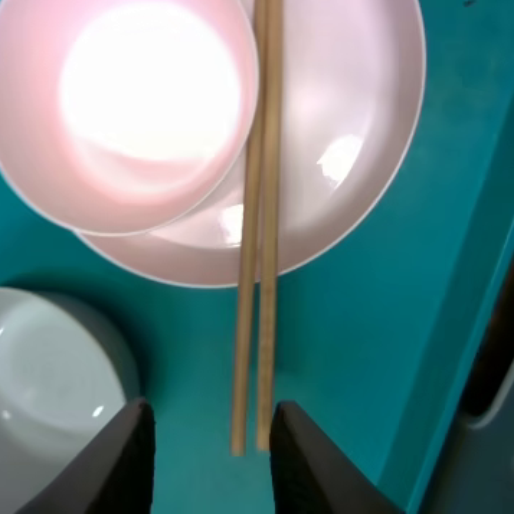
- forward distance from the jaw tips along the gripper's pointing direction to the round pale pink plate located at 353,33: 15.0cm.
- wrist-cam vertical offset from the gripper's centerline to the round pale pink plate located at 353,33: 7.4cm up.
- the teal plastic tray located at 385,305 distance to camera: 22.3cm.
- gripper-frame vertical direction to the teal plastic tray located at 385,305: Down.
